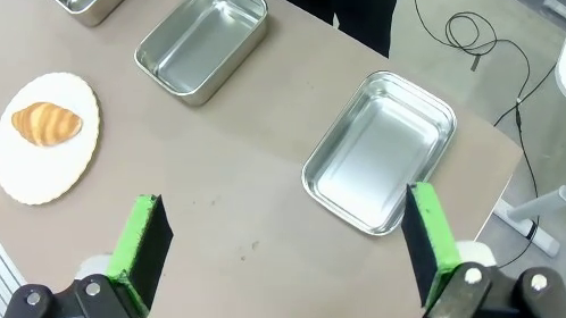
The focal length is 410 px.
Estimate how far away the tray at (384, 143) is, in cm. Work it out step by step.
Actual span ≈ 13.3 cm
Edges: (334, 122), (424, 180)
Span in pixels = √((424 − 334)² + (180 − 122)²) = 107 px
Depth = focal length × actual span ÷ span in pixels = 410 × 13.3 ÷ 107 = 51.0 cm
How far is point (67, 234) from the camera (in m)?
0.53
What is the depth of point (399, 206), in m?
0.48
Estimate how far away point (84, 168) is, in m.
0.55
